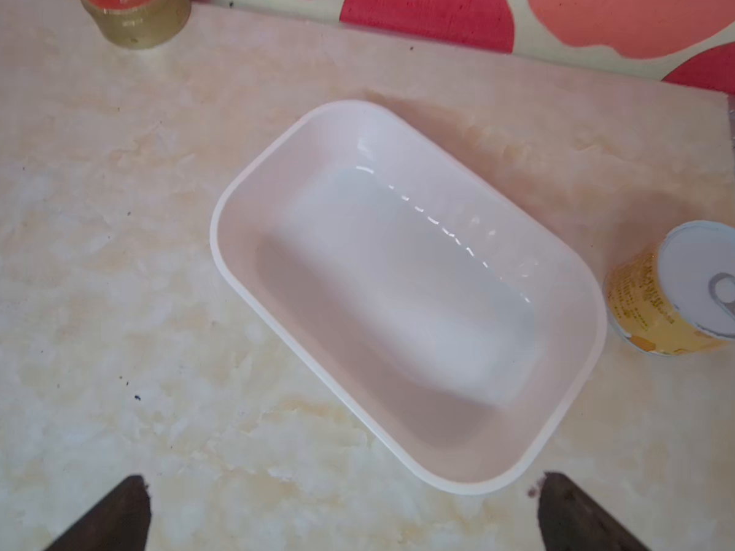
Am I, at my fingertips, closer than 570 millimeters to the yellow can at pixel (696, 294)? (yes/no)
Yes
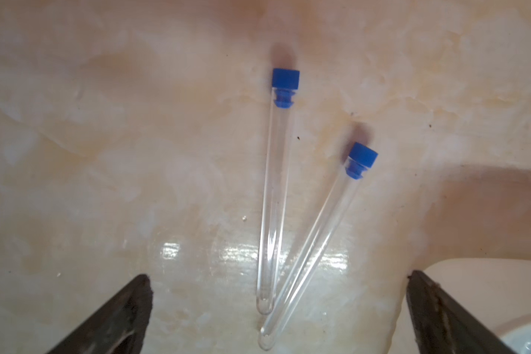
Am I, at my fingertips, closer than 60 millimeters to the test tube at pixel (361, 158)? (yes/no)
No
